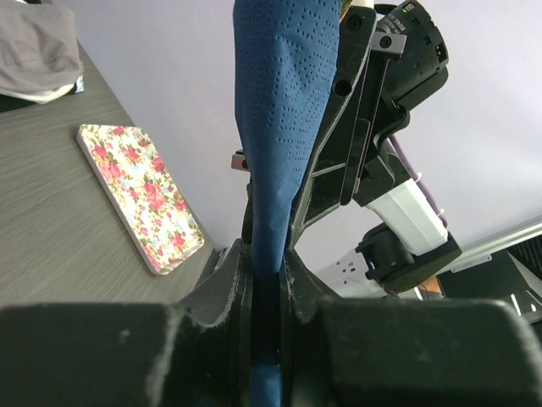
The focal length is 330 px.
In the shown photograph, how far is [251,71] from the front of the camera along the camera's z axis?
0.287 ft

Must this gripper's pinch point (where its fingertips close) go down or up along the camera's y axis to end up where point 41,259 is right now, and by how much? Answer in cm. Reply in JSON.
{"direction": "down", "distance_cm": 4.8}

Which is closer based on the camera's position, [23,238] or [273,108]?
[273,108]

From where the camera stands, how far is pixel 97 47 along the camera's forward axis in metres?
0.740

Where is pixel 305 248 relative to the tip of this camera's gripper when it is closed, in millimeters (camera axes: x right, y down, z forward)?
(93, 96, 747)

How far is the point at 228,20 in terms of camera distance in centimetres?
70.2

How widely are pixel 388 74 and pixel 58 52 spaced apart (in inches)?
19.19

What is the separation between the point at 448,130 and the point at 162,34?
2.200 ft

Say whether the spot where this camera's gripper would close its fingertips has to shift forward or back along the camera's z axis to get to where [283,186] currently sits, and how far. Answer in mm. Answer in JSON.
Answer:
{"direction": "back", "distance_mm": 50}

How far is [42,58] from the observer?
18.54 inches

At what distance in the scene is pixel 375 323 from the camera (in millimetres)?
33

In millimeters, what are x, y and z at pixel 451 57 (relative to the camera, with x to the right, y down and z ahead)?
(377, -310, 689)

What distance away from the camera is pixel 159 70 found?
0.749 meters

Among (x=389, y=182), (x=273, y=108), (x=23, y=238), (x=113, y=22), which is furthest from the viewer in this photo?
(x=113, y=22)

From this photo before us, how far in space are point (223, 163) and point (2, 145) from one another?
0.456 m

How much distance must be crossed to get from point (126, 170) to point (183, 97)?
0.769 feet

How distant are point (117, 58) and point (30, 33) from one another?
0.967 ft

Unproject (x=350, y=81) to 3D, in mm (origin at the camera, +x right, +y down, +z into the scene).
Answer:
(36, -57, 154)

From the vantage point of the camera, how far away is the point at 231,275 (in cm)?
9.9

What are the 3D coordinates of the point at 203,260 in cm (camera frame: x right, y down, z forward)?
(-15.6, 12.6, 76.0)

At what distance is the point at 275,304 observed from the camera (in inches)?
4.09

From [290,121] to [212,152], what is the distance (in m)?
0.740

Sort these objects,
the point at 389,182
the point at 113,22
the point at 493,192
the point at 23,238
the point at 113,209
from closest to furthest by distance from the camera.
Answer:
the point at 389,182, the point at 23,238, the point at 113,209, the point at 113,22, the point at 493,192

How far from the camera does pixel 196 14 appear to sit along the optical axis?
70.2cm

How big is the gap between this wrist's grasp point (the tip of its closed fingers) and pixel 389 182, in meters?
0.193

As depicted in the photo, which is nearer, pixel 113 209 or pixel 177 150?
pixel 113 209

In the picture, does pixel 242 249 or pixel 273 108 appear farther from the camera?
pixel 242 249
